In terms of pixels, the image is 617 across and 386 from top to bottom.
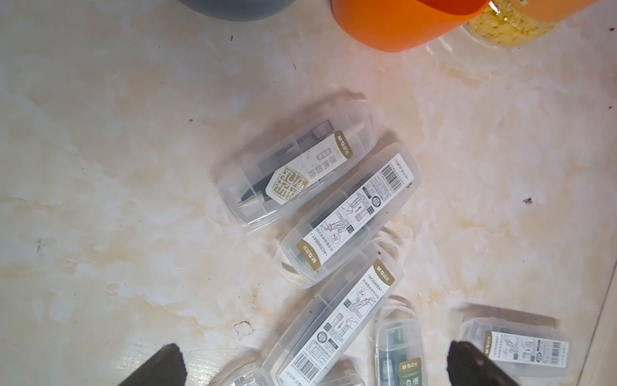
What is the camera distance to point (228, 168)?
21.2 centimetres

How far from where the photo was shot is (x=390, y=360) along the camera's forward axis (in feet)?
0.754

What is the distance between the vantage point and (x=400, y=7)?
0.178 meters

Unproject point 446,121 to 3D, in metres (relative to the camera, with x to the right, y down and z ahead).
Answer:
(0.130, -0.063, 0.268)

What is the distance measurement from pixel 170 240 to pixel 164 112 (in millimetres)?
84

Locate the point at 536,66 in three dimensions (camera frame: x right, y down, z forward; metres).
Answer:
(0.243, -0.125, 0.301)

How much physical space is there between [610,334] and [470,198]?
23.0 centimetres

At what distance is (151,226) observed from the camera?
198 mm

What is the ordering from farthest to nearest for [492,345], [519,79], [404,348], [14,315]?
[519,79], [492,345], [404,348], [14,315]

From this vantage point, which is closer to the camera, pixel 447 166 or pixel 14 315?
pixel 14 315

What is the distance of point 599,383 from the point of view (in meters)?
0.291

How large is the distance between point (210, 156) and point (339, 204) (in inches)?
4.00

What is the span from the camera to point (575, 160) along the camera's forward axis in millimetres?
314

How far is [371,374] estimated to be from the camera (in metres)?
0.243

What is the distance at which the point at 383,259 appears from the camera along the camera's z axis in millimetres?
226

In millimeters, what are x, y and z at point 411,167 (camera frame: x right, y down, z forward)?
(86, -20, 234)

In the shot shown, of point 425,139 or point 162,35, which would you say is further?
point 425,139

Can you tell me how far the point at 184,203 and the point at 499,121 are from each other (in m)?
0.302

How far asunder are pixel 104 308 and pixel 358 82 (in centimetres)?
24.7

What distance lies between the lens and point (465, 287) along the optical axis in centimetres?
27.0

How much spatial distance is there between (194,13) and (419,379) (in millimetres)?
326

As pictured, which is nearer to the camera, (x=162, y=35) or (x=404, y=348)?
(x=162, y=35)

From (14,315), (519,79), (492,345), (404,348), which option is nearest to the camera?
(14,315)
